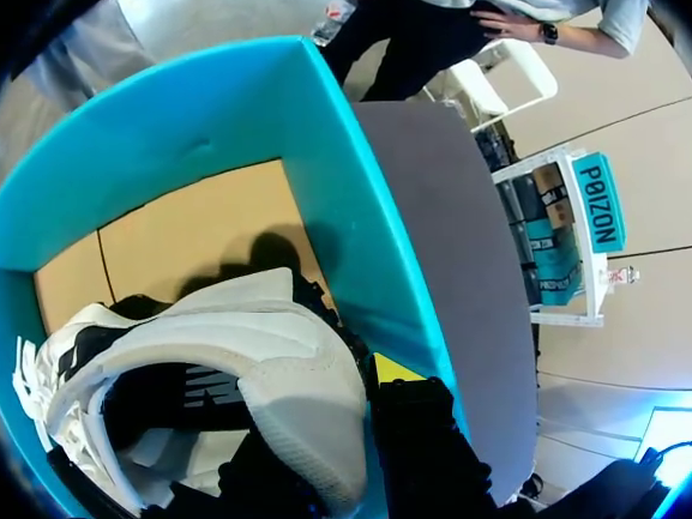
Query: Need to know the nearer one: pixel (x=353, y=247) or pixel (x=169, y=230). Tell me briefly.
Result: Pixel (x=353, y=247), it seems.
Query: Who is nearer to the camera, pixel (x=246, y=128) or pixel (x=422, y=289)? Answer in a sentence.
Result: That would be pixel (x=422, y=289).
Query: Where along the depth axis is pixel (x=338, y=103), counting from the camera in millimetres? Answer in a sentence.
Result: The camera is 109 mm from pixel (x=338, y=103).
Query: Let me know the depth of pixel (x=421, y=299). [millimetres] Tell me briefly.
Result: Close to 115 mm.
